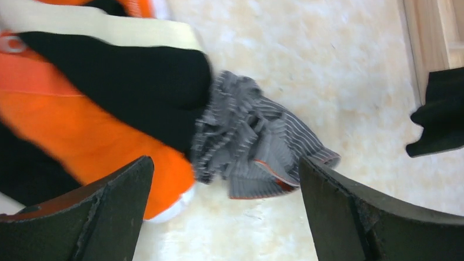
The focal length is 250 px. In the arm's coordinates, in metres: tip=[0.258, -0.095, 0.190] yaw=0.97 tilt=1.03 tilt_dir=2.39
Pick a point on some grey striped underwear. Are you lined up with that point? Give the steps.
Grey striped underwear: at (252, 140)
Where the gripper would land if lowered vertically: (193, 163)
Offset right in the image: about 0.061 m
Offset up in the image: about 0.025 m
Image right, in the arm's axes = (cos(yaw), sin(yaw)) = (cos(0.97), sin(0.97)) = (0.565, 0.825)
Image up, in the arm's axes = (-sin(yaw), cos(yaw)) = (-0.825, 0.565)
Move = offset right * image right + offset up * image up = 0.061 * (0.565, 0.825) + 0.025 * (-0.825, 0.565) = (0.014, 0.064) m
New position = tip + move = (0.258, -0.095) + (0.014, 0.064) = (0.272, -0.031) m
Length of the move = sqrt(0.014^2 + 0.064^2) = 0.066 m
Lined up (within 0.02 m)? 0.066 >= 0.02, so no
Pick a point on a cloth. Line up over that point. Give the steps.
Cloth: at (441, 116)
Where the gripper would land if lowered vertically: (193, 163)
Offset right in the image: about 0.197 m
Offset up in the image: about 0.040 m
Image right, in the arm's axes = (cos(yaw), sin(yaw)) = (cos(0.97), sin(0.97)) = (0.565, 0.825)
Image up, in the arm's axes = (-sin(yaw), cos(yaw)) = (-0.825, 0.565)
Move = offset right * image right + offset up * image up = 0.197 * (0.565, 0.825) + 0.040 * (-0.825, 0.565) = (0.078, 0.185) m
New position = tip + move = (0.258, -0.095) + (0.078, 0.185) = (0.336, 0.090) m
Length of the move = sqrt(0.078^2 + 0.185^2) = 0.201 m
Lined up already (within 0.02 m)? 0.201 >= 0.02, so no
